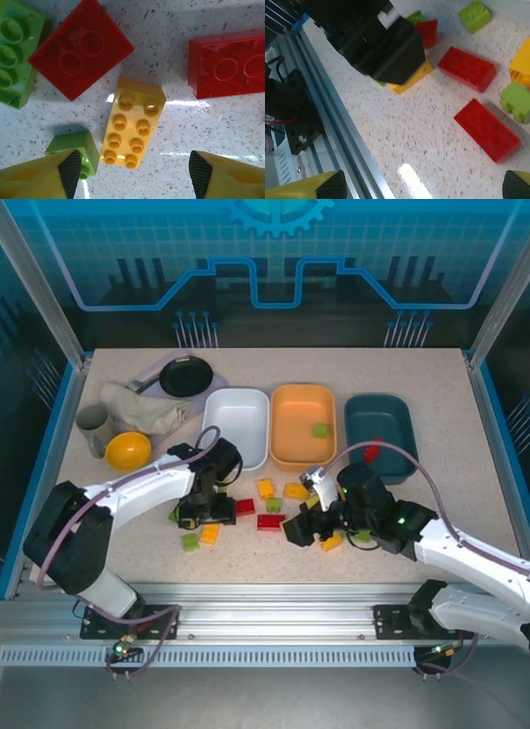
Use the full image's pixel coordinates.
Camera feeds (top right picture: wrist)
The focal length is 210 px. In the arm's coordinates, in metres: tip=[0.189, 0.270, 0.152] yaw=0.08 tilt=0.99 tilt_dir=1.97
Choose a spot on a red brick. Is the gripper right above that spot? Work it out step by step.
Red brick: pixel (486, 130)
Going straight down, the gripper lands at: (486, 195)
Error right in the image ≈ 0.013 m
Error up in the image ≈ 0.058 m
Image right, in the arm's axes = (cos(yaw), sin(yaw)) = (cos(0.08), sin(0.08)) = (0.997, 0.080)
Image up, in the arm's axes = (-sin(yaw), cos(yaw)) = (-0.080, 0.997)
Move = error right * image right + error up * image up = 0.013 * (0.997, 0.080) + 0.058 * (-0.080, 0.997) = (0.008, 0.059) m
Goal = tip + move = (0.189, 0.270) + (0.008, 0.059) = (0.197, 0.329) m
Distance to move = sqrt(0.008^2 + 0.059^2) = 0.060 m
Lined up (within 0.02 m)? 0.060 >= 0.02, so no
